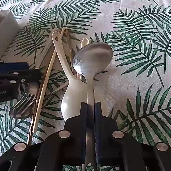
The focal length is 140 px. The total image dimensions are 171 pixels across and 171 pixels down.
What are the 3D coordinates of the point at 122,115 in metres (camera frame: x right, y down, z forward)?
(0.044, 0.037, 0.167)

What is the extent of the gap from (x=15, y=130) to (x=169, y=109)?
209 mm

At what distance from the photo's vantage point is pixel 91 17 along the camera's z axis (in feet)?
0.858

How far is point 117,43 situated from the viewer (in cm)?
21.9

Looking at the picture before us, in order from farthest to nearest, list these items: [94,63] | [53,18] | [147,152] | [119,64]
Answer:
[53,18] > [119,64] > [94,63] > [147,152]

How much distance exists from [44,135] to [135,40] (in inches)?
7.88

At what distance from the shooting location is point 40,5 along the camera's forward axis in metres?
0.328

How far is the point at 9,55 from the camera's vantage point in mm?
253

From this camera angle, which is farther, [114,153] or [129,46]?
[129,46]

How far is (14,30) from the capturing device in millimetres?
271

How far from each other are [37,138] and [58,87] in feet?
0.253

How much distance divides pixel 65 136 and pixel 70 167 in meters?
0.096

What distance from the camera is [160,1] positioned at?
259 millimetres

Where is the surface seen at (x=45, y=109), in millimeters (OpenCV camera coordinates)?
(-55, 33, 188)

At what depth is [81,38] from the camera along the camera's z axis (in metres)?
0.237

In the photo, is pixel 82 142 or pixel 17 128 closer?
pixel 82 142

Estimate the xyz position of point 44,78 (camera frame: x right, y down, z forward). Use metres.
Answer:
(-0.062, -0.010, 0.206)

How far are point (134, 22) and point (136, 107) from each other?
0.537 feet

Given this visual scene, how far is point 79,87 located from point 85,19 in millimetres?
164

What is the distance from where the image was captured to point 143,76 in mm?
185

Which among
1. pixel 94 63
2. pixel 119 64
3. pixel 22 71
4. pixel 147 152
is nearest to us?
pixel 147 152

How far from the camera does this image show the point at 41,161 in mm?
61

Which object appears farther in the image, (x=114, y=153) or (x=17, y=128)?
(x=17, y=128)
